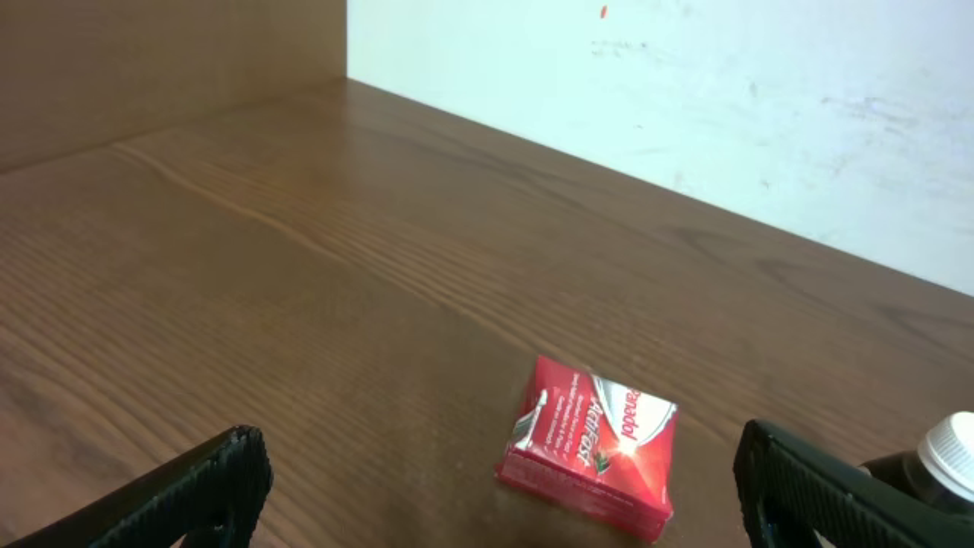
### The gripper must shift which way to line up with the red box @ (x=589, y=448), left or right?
right

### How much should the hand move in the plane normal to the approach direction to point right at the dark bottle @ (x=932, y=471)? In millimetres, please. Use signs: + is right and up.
(174, -82)

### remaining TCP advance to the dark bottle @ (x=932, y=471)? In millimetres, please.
69

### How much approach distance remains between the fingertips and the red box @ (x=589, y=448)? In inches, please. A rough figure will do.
4

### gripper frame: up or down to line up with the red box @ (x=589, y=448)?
down

